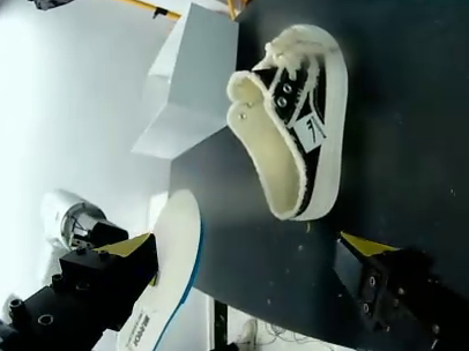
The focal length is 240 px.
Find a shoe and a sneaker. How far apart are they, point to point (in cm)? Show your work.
Shoe: at (247, 341), depth: about 129.8 cm
Sneaker: at (288, 110), depth: about 23.5 cm
Difference across the image: about 133.1 cm
Depth difference = 129.8 - 23.5 = 106.3 cm
Distance = sqrt(difference across the image^2 + depth difference^2) = sqrt(133.1^2 + 106.3^2) = 170.3 cm
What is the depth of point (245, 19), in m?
0.554
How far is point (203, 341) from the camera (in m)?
1.476
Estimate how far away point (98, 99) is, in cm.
137.8
